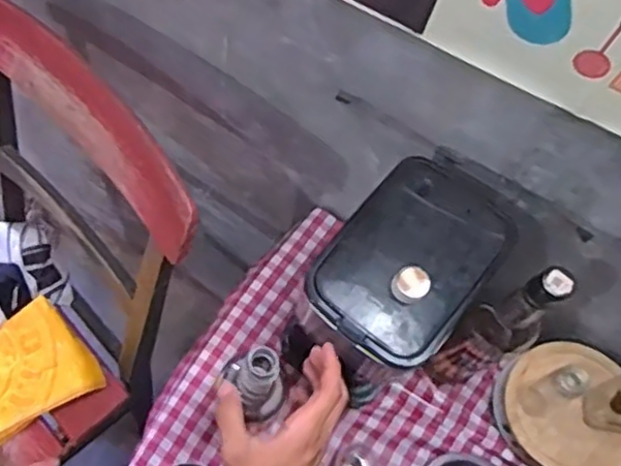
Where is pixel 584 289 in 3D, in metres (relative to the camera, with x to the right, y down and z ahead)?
(0.295, 0.062, 0.784)

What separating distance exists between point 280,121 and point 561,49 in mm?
372

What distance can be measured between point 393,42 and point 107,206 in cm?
93.2

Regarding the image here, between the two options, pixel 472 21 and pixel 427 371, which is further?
pixel 427 371

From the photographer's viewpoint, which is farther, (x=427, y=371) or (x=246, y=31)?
(x=427, y=371)

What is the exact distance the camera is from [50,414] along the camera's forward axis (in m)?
0.992

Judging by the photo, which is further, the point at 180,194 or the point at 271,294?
the point at 271,294

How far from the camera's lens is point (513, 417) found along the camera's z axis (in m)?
0.808

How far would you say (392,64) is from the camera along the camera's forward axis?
2.174ft

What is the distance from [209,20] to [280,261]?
0.320 meters

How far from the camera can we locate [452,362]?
81.6 cm

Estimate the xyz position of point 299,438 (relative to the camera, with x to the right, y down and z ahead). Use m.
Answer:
(-0.009, 0.156, 0.515)

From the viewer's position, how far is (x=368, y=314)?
2.017 ft

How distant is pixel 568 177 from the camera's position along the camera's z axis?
66.8cm

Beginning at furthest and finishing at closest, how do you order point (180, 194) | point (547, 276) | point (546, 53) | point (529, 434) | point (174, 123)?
point (174, 123) > point (529, 434) > point (180, 194) > point (547, 276) > point (546, 53)

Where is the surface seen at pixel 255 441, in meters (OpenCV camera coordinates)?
(-0.042, 0.159, 0.512)

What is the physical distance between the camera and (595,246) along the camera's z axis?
0.721m

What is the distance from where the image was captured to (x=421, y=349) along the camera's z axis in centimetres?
61.7

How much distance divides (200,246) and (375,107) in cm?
86.4

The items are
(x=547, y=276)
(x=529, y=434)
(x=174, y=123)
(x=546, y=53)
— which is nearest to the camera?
(x=546, y=53)

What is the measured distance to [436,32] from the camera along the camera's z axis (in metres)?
0.598

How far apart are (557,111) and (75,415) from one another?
0.804 metres

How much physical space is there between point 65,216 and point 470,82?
1.974 feet
